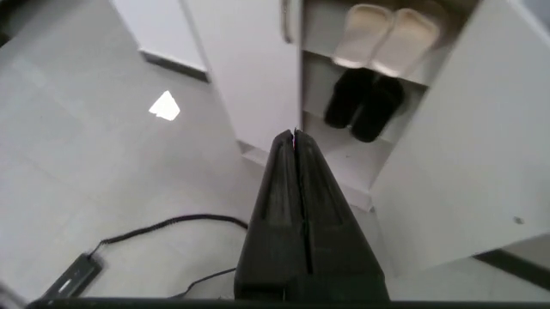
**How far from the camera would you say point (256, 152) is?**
103.9 centimetres

